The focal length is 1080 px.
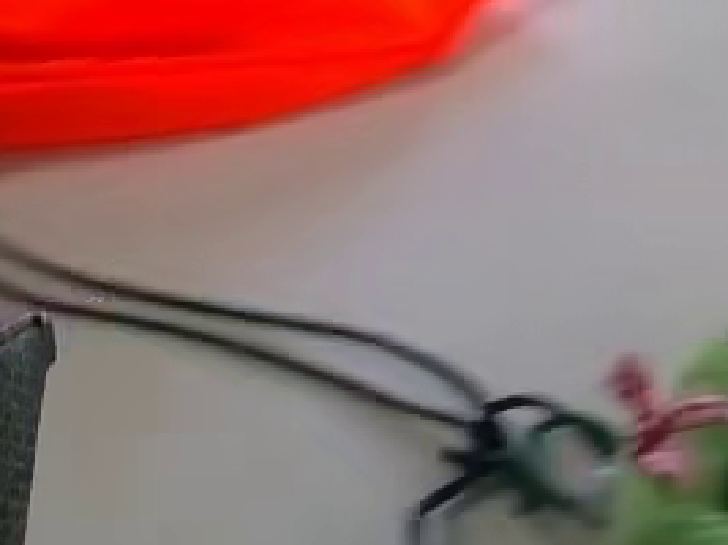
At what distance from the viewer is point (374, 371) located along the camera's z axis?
205 mm

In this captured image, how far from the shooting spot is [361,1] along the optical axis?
27.2 centimetres

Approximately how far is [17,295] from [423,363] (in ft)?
0.27

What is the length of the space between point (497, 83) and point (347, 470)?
0.13 metres

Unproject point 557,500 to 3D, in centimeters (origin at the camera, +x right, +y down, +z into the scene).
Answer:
(3.3, 3.9, 18.5)

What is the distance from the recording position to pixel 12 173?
24.6cm

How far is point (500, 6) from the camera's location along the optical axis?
0.31 m

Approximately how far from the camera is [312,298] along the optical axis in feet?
0.72

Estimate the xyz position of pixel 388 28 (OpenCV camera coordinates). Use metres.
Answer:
(0.006, -0.062, 0.278)

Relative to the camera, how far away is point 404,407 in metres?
0.20

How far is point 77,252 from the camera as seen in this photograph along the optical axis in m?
0.23

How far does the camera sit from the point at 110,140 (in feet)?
0.83

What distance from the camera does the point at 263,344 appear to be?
0.21 meters

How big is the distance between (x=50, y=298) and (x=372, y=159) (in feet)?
0.28

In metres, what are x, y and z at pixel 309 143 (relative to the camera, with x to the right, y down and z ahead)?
(-0.014, -0.031, 0.262)

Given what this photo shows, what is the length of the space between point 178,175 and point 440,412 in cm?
9.0
